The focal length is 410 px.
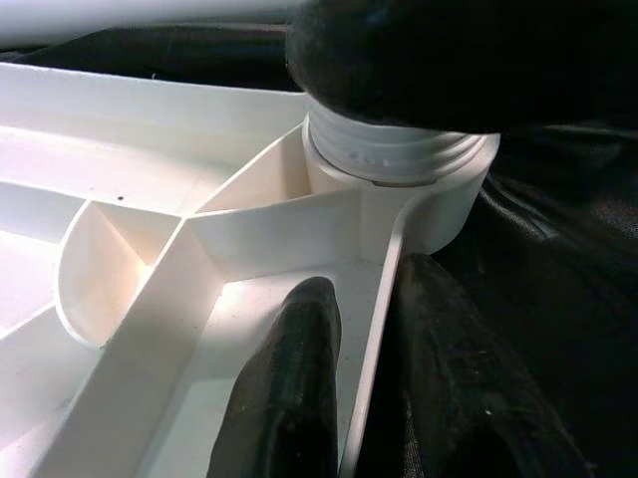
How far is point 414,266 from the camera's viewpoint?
0.086 metres

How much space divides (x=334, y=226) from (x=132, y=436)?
0.241ft

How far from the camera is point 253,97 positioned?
0.456 feet

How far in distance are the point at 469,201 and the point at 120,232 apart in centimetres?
10.5

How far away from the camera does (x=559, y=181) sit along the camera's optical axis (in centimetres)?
13.6

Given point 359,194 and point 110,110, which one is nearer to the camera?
point 359,194

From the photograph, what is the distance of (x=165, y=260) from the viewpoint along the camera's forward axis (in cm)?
10.9

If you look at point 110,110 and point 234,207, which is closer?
point 234,207

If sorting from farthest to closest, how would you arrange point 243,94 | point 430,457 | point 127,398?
point 243,94, point 127,398, point 430,457

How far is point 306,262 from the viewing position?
0.123 meters

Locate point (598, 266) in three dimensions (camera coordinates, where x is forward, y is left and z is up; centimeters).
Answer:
(11.4, -7.9, -0.8)

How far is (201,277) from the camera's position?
0.123 m

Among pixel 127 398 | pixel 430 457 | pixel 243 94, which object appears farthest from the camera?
pixel 243 94

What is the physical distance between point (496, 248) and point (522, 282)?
0.042 feet

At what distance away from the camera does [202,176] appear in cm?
16.8

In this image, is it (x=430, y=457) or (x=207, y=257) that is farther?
(x=207, y=257)

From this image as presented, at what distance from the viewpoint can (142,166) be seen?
17.8 centimetres

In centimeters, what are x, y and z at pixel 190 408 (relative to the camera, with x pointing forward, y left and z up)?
(10.8, 3.5, -4.6)

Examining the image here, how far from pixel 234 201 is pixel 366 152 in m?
0.049

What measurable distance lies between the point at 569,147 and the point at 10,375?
18.6cm

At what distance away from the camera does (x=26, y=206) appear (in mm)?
143

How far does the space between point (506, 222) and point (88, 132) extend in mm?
186

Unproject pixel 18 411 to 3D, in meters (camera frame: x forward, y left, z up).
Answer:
(0.109, 0.082, -0.047)
